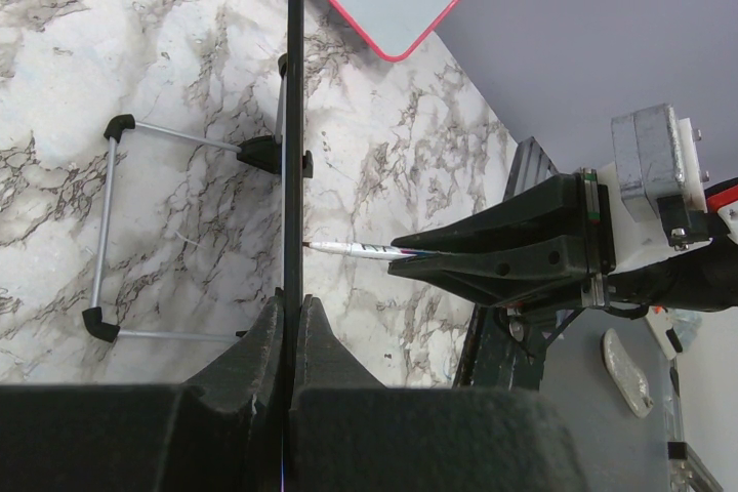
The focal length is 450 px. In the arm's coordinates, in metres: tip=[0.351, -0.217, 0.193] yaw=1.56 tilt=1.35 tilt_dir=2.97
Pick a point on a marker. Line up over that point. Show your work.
Marker: at (356, 250)
Going straight down, the gripper lands at: (140, 375)
Offset right in the picture: about 0.110 m
Offset up in the picture: about 0.083 m
Picture right, in the arm's axes = (cos(yaw), sin(yaw)) = (cos(1.56), sin(1.56)) = (0.011, 1.000)
Picture up, in the arm's axes = (-sin(yaw), cos(yaw)) = (-1.000, 0.011)
Move = offset right * picture right + offset up * picture up = 0.110 * (0.011, 1.000) + 0.083 * (-1.000, 0.011) = (-0.082, 0.111) m
New position = tip + move = (0.351, -0.217) + (-0.082, 0.111) = (0.269, -0.106) m
Distance to move = sqrt((-0.082)^2 + 0.111^2) = 0.138 m
Lined up before the move (within 0.02 m)? 0.138 >= 0.02, so no
